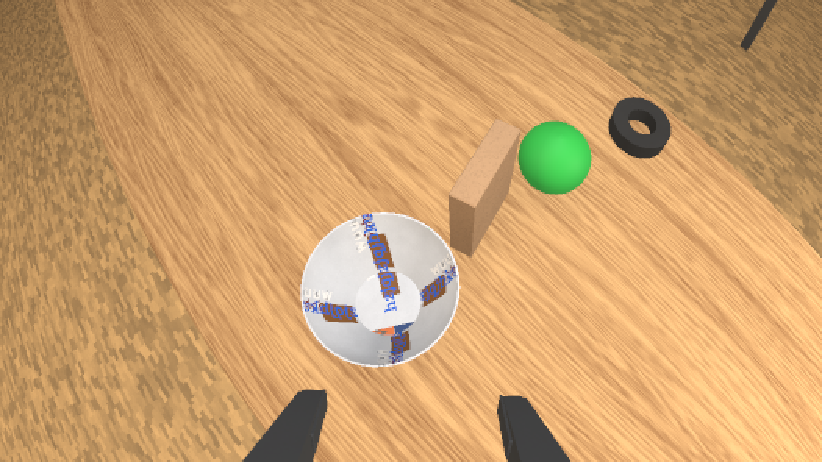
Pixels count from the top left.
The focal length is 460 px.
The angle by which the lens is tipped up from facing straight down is 24 degrees.
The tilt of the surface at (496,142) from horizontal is 0 degrees.
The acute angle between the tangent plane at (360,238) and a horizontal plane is 60 degrees.
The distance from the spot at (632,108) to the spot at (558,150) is 13.9 centimetres.
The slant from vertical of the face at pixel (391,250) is 34 degrees.
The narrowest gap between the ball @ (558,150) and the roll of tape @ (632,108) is 5.4 centimetres.
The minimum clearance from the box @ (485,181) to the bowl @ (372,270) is 1.3 centimetres.
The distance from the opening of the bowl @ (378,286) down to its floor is 5.1 centimetres.
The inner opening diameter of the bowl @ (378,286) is 12.0 centimetres.
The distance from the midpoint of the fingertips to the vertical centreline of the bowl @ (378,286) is 10.3 centimetres.
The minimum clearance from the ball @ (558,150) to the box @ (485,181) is 1.1 centimetres.
